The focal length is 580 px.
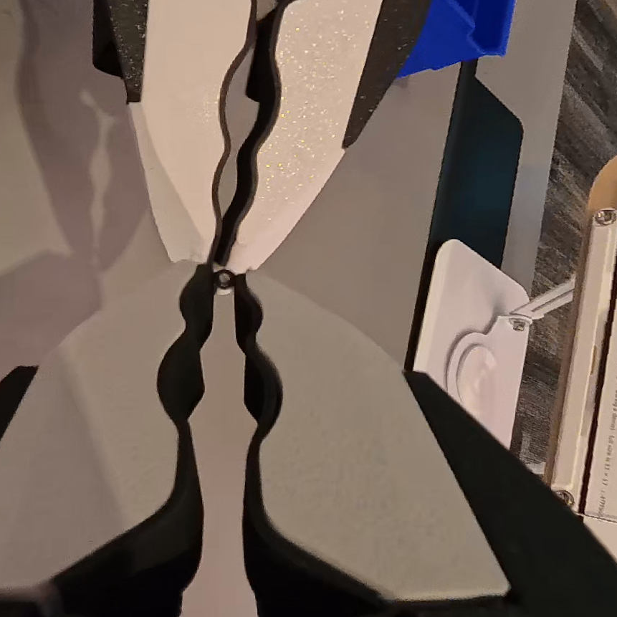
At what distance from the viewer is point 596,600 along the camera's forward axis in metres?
0.067

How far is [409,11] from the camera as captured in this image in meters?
0.166

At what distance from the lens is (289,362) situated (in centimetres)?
9.6

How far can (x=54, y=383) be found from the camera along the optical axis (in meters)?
0.085

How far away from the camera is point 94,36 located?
166mm

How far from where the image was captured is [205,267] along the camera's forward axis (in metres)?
0.121

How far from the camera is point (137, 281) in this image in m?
0.331
